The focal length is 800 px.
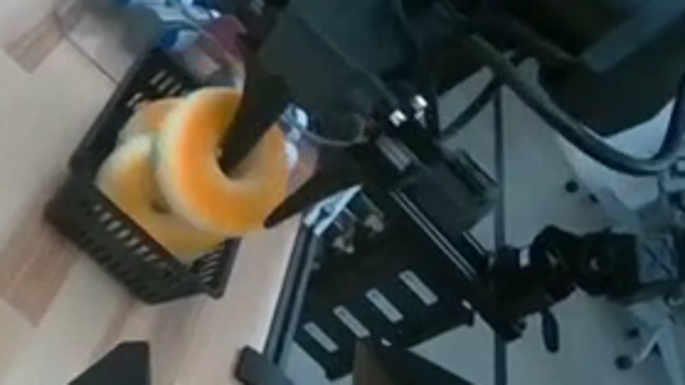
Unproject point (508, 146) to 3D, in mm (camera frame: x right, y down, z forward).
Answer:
(828, -229, 4356)

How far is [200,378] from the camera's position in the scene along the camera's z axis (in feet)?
1.543

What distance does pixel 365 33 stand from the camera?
13.37 inches

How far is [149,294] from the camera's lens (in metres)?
0.457

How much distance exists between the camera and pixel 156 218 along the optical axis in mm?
417

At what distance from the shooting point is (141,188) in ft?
1.349

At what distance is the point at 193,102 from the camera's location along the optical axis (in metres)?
0.418

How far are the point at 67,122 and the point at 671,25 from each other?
0.341 meters

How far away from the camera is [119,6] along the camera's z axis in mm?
557

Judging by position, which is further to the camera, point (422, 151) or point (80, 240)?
point (80, 240)

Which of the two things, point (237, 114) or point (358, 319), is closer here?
point (237, 114)

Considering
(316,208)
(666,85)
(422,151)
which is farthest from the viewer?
(316,208)

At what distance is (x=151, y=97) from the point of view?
50.2cm

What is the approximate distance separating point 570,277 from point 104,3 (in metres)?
0.495

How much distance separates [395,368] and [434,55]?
0.269 metres

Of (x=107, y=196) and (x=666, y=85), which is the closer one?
(x=666, y=85)

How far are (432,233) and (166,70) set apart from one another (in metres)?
0.355

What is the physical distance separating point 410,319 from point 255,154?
43.7cm

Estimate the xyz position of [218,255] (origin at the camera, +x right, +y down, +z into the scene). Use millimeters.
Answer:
(-71, 36, 450)

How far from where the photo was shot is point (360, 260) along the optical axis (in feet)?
2.635

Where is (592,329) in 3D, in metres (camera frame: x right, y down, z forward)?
(1.107, 0.626, 3.857)

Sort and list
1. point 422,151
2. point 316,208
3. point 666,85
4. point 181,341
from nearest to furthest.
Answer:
point 666,85 → point 422,151 → point 181,341 → point 316,208

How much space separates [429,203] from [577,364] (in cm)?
332.8
